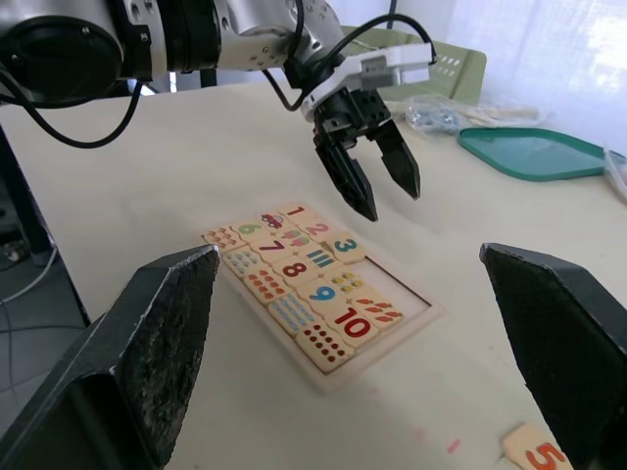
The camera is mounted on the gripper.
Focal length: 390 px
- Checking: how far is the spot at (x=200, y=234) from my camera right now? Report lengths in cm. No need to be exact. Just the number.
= 36
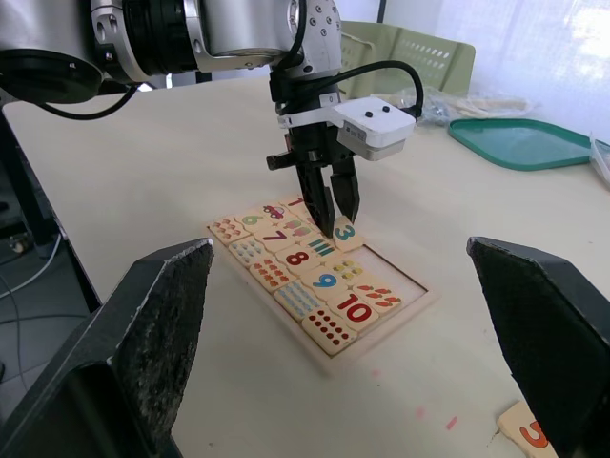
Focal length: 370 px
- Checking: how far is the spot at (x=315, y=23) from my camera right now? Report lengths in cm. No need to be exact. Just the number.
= 27
